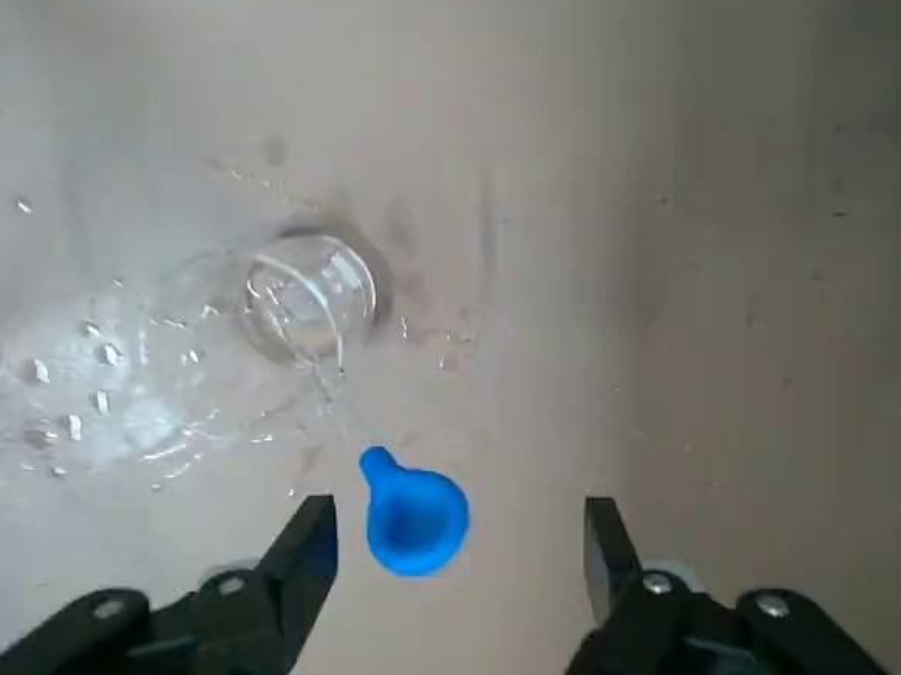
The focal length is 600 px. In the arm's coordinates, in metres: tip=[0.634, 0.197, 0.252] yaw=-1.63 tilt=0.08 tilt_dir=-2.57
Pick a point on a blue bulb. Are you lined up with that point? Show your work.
Blue bulb: pixel (418, 508)
Going straight down, the gripper lands at: (466, 322)
Offset right in the image ~ -0.017 m
Offset up in the image ~ -0.027 m
Image right, in the arm's axes = (cos(yaw), sin(yaw)) = (cos(-1.63), sin(-1.63)) = (-0.059, -0.998)
Image up, in the arm's axes = (-sin(yaw), cos(yaw)) = (0.998, -0.059)
Move = offset right * image right + offset up * image up = -0.017 * (-0.059, -0.998) + (-0.027) * (0.998, -0.059) = (-0.026, 0.019) m
Target = tip + move = (0.634, 0.197) + (-0.026, 0.019) = (0.608, 0.216) m
Length of the move = sqrt((-0.026)**2 + 0.019**2) = 0.032 m
Lined up (within 0.02 m)? 0.032 >= 0.02, so no
